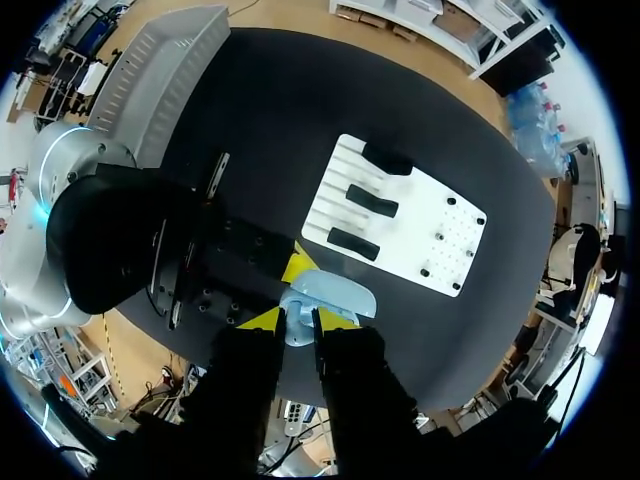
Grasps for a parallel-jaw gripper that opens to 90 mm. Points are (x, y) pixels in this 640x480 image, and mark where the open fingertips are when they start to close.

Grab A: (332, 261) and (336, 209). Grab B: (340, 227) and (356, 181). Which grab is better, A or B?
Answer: A

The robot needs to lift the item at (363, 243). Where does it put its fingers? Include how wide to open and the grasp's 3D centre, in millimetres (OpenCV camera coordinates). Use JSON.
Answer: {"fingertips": [[343, 255], [356, 227]], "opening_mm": 42, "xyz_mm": [57, 11, 278]}

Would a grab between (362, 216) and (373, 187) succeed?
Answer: Yes

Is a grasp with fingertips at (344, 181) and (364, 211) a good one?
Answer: No

